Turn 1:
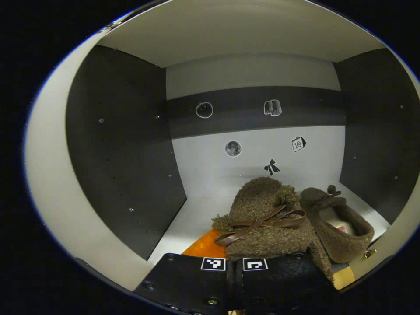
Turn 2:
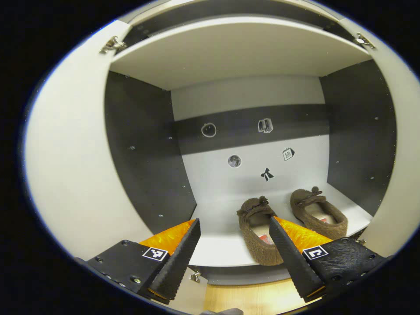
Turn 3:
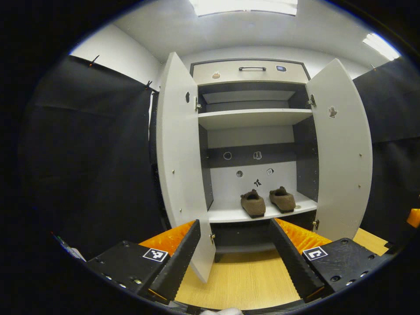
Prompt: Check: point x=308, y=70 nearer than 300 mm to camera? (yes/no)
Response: no

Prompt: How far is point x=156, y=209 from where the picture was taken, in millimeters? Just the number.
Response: 1144

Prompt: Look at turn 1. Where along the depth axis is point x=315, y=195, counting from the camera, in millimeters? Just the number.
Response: 194

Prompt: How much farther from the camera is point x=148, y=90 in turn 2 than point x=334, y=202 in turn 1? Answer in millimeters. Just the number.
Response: 112

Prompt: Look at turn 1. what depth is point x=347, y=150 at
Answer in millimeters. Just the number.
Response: 237

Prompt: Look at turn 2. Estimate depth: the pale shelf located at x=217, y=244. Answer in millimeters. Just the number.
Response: 258

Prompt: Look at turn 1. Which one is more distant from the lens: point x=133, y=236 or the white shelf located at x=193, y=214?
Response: white shelf located at x=193, y=214

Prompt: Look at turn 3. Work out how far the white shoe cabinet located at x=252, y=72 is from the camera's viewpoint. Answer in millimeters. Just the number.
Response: 465

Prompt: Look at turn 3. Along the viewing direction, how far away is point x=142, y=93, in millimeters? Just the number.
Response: 1040

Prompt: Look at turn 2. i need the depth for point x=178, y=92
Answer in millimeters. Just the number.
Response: 339

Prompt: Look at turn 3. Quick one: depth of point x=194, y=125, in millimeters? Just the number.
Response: 462

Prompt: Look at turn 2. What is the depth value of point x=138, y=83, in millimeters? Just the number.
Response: 220

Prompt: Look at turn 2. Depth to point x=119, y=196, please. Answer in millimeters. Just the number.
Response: 153

